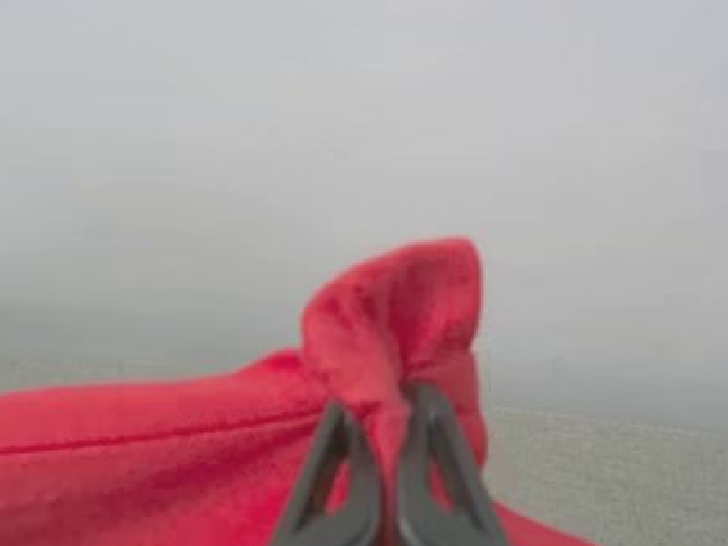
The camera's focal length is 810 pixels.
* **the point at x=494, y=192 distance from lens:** 52.8 centimetres
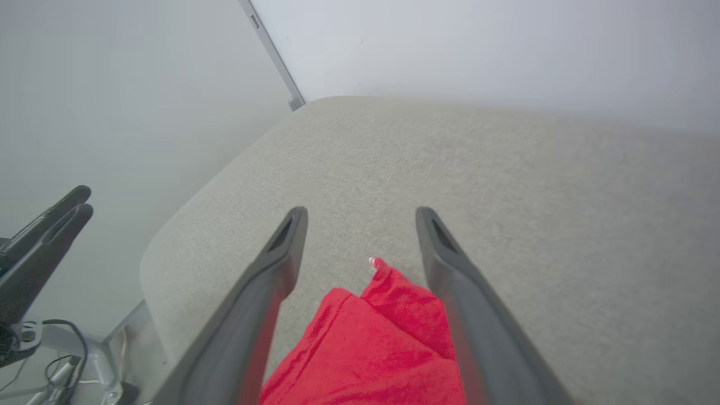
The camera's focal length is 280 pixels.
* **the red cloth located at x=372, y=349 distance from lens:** 18.8 centimetres
